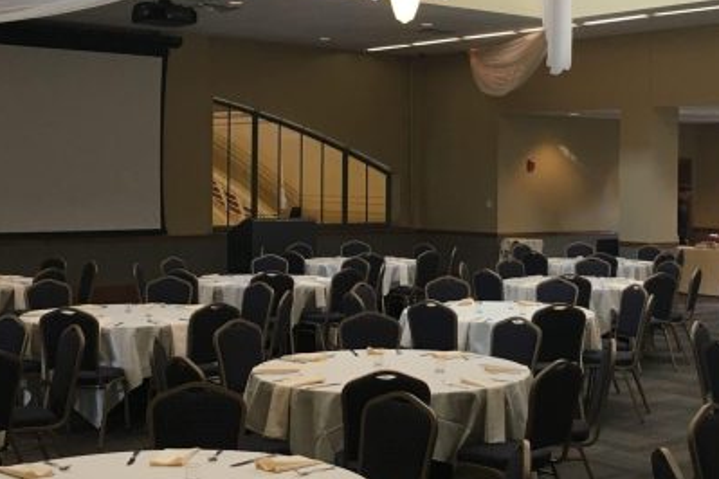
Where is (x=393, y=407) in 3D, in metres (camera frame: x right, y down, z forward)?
(0.15, 0.72, 5.09)

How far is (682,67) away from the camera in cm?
1638

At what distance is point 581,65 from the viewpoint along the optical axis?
17.9 m

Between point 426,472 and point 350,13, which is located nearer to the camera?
point 426,472

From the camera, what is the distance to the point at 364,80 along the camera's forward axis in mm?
19729

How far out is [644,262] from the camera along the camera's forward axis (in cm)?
1501

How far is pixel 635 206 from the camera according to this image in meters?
17.3

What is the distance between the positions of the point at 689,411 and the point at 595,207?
1118 centimetres

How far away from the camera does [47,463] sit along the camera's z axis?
15.3 ft

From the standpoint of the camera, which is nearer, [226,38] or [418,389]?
[418,389]

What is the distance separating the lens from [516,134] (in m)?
19.4

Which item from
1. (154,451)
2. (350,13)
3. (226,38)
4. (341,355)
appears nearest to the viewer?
(154,451)

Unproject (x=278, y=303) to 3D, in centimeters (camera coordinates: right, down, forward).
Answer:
(-73, 57, 1066)

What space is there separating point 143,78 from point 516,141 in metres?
6.34

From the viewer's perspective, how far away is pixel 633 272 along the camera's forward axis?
1456 centimetres

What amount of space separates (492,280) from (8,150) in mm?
7194

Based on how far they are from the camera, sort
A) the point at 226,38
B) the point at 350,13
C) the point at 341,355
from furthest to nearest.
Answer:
the point at 226,38, the point at 350,13, the point at 341,355

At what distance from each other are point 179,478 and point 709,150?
22.8 m

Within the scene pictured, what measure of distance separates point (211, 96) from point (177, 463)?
13458 millimetres

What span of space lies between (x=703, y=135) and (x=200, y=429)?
22.0 m

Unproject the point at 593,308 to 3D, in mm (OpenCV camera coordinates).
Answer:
(2274, 672, 11276)

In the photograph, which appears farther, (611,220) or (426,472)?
(611,220)

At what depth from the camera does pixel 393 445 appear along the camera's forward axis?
511 cm
